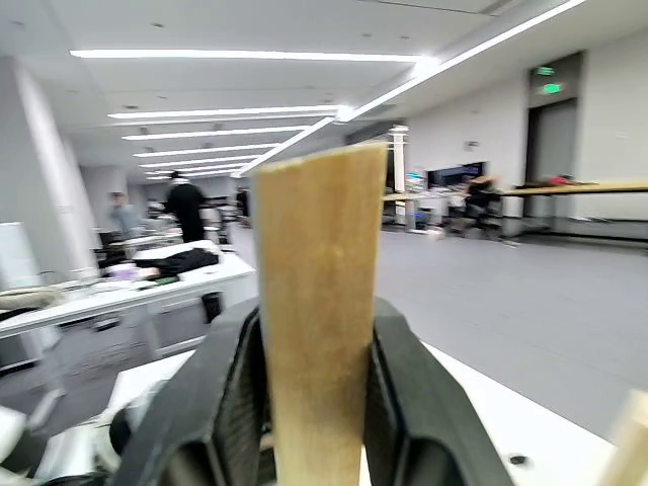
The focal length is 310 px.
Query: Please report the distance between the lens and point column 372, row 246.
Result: Around 6.1 centimeters.
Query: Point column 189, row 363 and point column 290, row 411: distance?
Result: Around 2.7 centimeters.
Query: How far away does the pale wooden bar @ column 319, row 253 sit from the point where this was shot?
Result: Around 6.0 centimeters.
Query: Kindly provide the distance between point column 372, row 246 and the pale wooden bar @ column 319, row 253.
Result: Around 1.1 centimeters.
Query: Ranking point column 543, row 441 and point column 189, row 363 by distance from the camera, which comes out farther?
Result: Point column 543, row 441.
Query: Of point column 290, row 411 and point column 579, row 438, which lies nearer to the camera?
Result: Point column 290, row 411.
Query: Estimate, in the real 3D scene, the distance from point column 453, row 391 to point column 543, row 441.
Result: Around 51.9 centimeters.
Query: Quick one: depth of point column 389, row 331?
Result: Around 7.2 centimeters.
